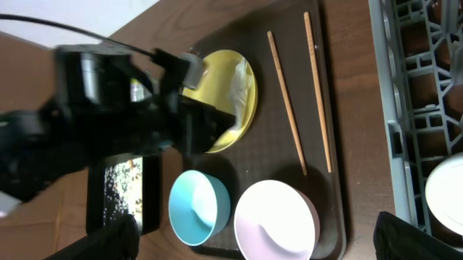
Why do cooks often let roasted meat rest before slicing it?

Resting helps the meat keep more of its juices when it is cut.

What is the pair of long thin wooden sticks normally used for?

picking up food

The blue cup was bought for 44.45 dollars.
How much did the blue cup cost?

44.45 dollars

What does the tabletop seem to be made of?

wood

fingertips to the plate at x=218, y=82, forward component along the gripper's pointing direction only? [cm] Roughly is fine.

40cm along the approach axis.

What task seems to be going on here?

Tableware is being moved between the dark mat and the dish rack.

